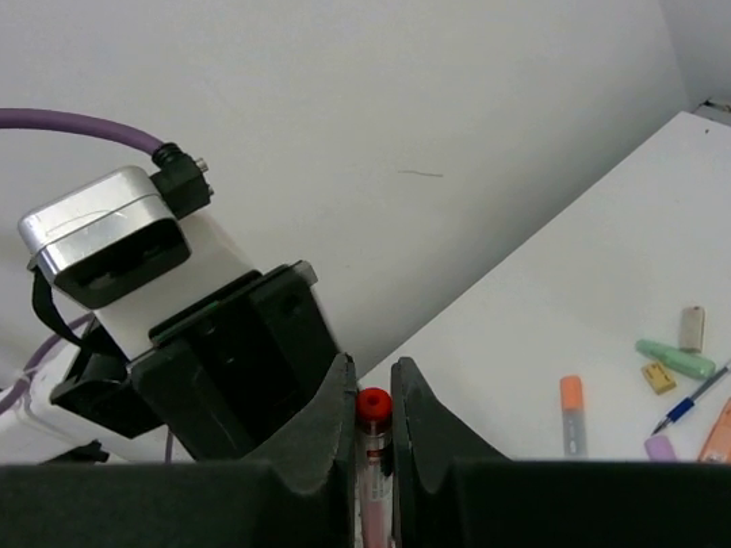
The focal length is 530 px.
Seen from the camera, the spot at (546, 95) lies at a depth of 80.8 cm.
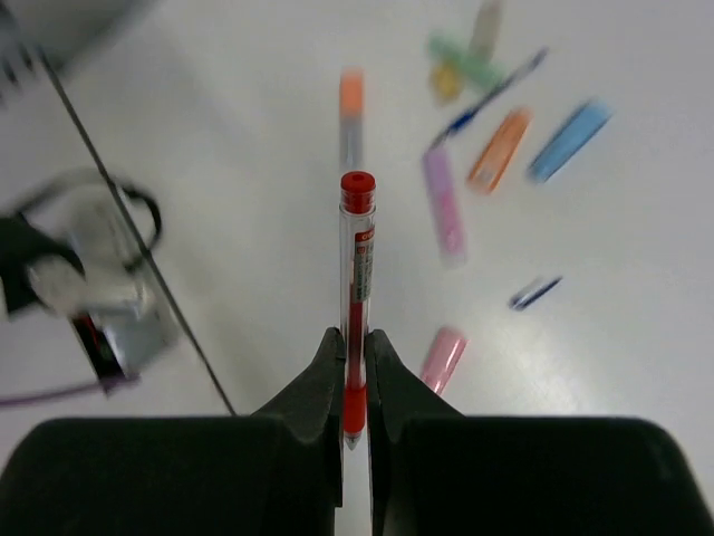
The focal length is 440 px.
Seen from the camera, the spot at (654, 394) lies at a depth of 38.5 cm.
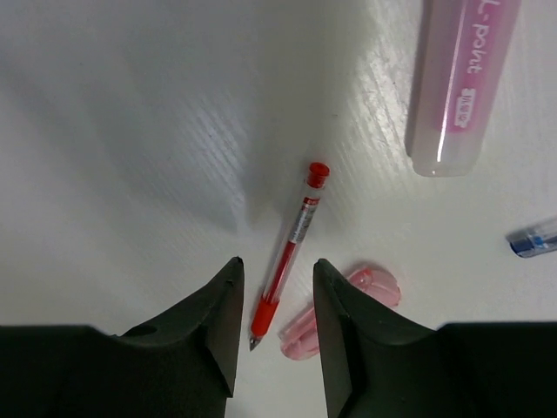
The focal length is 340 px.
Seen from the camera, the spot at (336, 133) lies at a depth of 13.0 cm.
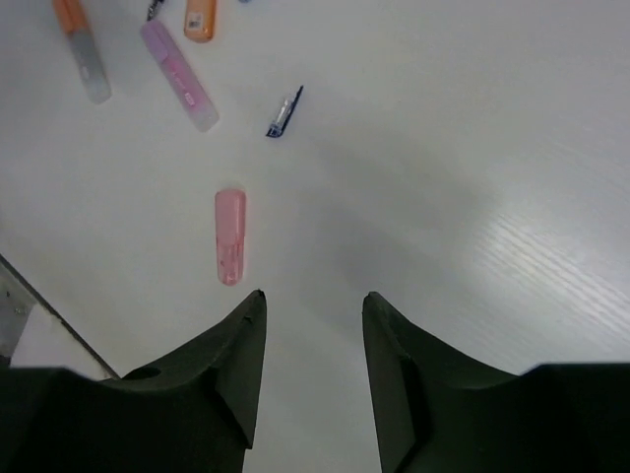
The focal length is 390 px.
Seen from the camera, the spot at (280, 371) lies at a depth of 34.5 cm.
